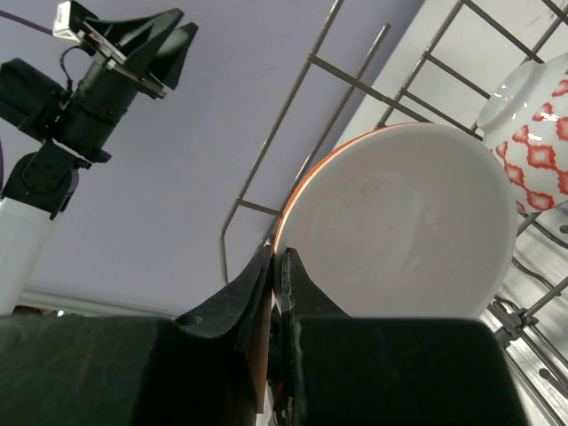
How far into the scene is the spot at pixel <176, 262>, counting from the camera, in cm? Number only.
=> 77.2
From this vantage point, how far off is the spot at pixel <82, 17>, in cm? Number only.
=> 40.5
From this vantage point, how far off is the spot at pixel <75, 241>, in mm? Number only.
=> 687
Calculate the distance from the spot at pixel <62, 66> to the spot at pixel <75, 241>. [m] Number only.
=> 0.339
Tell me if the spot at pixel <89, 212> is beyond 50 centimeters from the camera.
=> Yes.
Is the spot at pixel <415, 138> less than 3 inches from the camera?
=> No.
